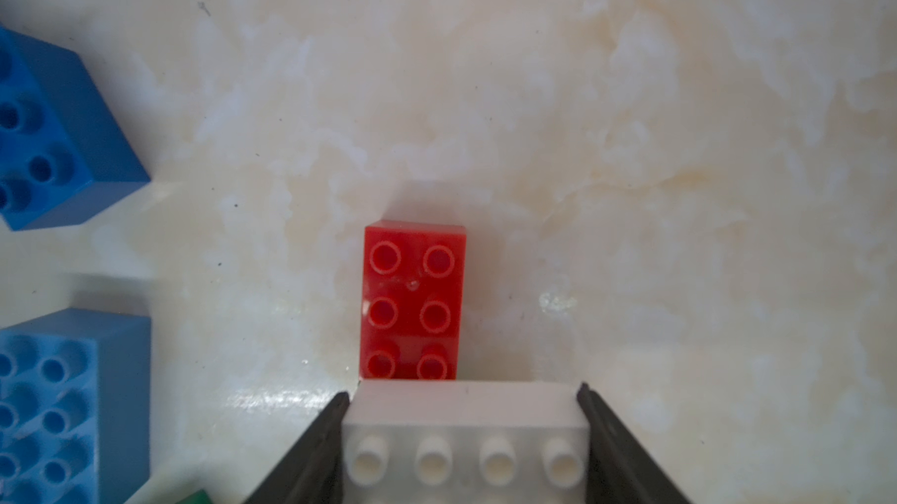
Question: To withdraw sideways from the red brick at x=413, y=301, should the gripper move to the left or to the right?
Answer: right

Question: To get to the red brick at x=413, y=301, what vertical direction in the photo does the white brick at x=464, y=435 need to move in?
Answer: up

